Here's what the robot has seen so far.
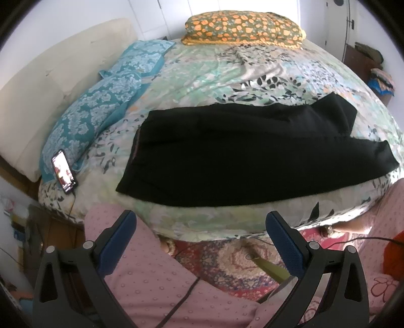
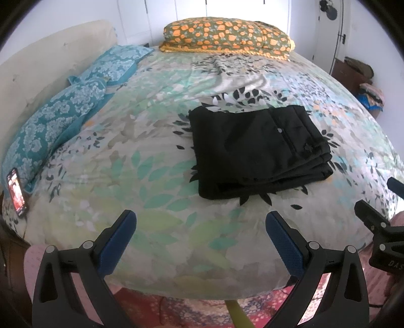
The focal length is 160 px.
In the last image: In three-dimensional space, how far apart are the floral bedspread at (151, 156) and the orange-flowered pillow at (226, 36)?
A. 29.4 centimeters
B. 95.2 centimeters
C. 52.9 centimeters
B.
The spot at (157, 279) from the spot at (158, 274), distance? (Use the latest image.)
1.0 centimeters
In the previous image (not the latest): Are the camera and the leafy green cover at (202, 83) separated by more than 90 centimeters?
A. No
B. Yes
A.
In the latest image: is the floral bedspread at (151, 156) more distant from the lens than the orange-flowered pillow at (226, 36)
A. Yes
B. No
B.
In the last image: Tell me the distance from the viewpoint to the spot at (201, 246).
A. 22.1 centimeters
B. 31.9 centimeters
A.
